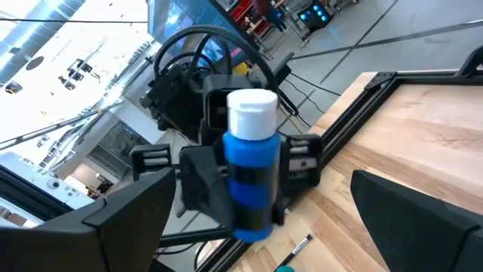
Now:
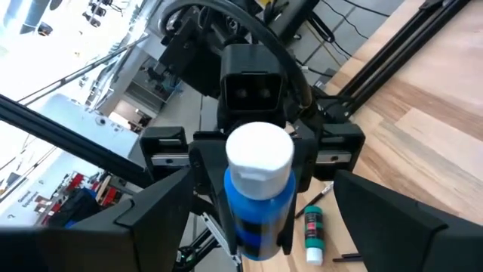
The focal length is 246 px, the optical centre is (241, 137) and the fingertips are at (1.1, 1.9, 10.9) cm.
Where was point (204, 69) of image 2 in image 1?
[185, 105]
